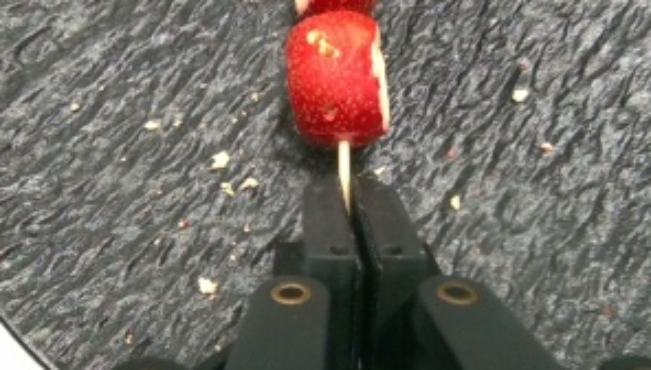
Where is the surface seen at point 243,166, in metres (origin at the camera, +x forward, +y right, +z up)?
(0.122, -0.021, 0.005)

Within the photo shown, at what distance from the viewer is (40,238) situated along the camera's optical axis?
10.3 centimetres

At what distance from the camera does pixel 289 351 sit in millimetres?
60

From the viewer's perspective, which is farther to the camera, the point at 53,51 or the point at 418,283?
the point at 53,51

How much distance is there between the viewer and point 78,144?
0.114 metres

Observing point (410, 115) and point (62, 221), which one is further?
point (410, 115)

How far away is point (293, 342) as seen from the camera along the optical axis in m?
0.061

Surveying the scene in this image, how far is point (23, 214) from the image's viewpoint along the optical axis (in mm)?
104

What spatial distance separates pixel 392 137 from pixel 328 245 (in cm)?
5.7

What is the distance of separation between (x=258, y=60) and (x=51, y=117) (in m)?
0.055

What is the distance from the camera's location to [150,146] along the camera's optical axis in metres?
0.119

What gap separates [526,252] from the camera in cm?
12.4

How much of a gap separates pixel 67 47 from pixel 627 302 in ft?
0.499

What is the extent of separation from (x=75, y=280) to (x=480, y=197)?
0.101m

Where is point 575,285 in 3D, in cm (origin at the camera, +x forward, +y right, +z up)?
(11.9, 6.1, -2.4)

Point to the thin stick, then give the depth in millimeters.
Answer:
(341, 159), 100 millimeters

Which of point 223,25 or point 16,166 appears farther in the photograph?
point 223,25

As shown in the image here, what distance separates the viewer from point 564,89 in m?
0.137
